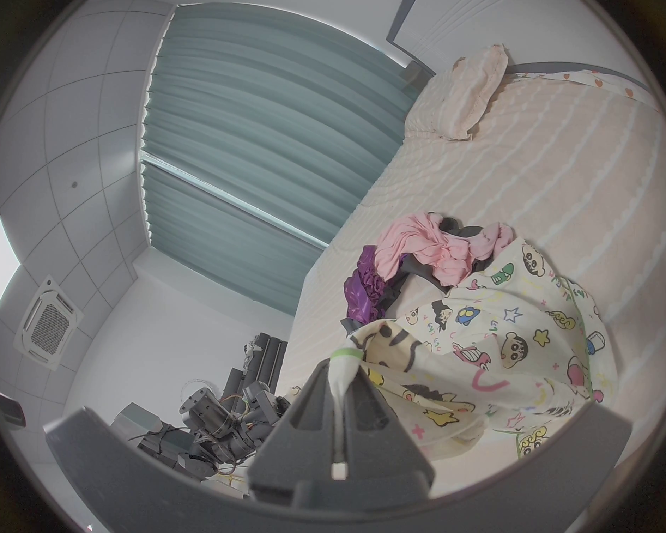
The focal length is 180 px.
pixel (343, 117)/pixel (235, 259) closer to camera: pixel (343, 117)
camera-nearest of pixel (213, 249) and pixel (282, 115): pixel (282, 115)
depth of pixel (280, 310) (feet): 9.8
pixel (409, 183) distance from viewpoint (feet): 2.2
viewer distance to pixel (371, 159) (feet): 4.5
